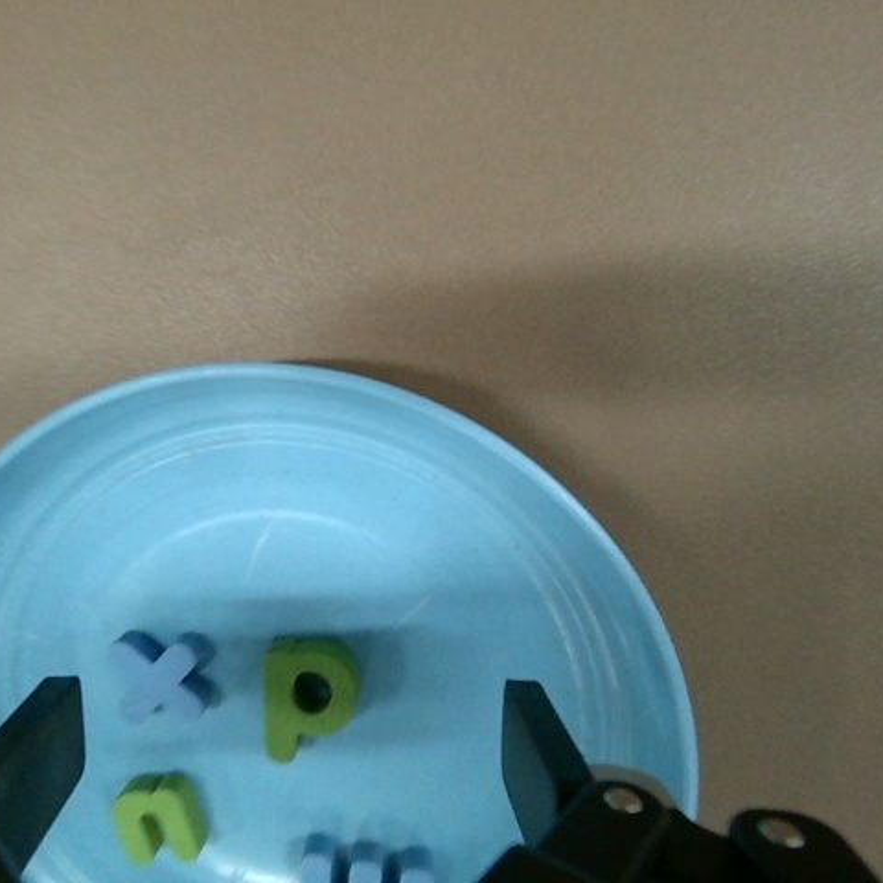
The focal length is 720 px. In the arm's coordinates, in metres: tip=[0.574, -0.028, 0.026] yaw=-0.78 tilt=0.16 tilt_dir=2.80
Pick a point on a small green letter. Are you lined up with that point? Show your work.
Small green letter: pixel (313, 672)
Spot straight below the gripper: (305, 684)
Gap right in the image ≈ 0.001 m
Gap up in the image ≈ 0.000 m
Image right, in the arm's axes = (cos(yaw), sin(yaw)) = (cos(-0.78), sin(-0.78)) = (0.711, -0.703)
Image up, in the arm's axes = (-sin(yaw), cos(yaw)) = (0.703, 0.711)
Move = gap right × image right + gap up × image up = 0.001 × (0.711, -0.703) + 0.000 × (0.703, 0.711) = (0.001, -0.001) m
Target = tip + move = (0.574, -0.028) + (0.001, -0.001) = (0.575, -0.029) m
Distance to move = √(0.001² + (-0.001)²) = 0.001 m
Lined up (within 0.02 m)? 0.001 < 0.02, so yes
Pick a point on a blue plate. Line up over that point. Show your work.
Blue plate: pixel (240, 504)
Spot straight below the gripper: (305, 684)
Gap right in the image ≈ -0.017 m
Gap up in the image ≈ 0.045 m
Image right, in the arm's axes = (cos(yaw), sin(yaw)) = (cos(-0.78), sin(-0.78)) = (0.711, -0.703)
Image up, in the arm's axes = (-sin(yaw), cos(yaw)) = (0.703, 0.711)
Move = gap right × image right + gap up × image up = -0.017 × (0.711, -0.703) + 0.045 × (0.703, 0.711) = (0.020, 0.044) m
Target = tip + move = (0.574, -0.028) + (0.020, 0.044) = (0.594, 0.016) m
Distance to move = √(0.020² + 0.044²) = 0.048 m
Already lined up (within 0.02 m)? 0.048 ≥ 0.02, so no
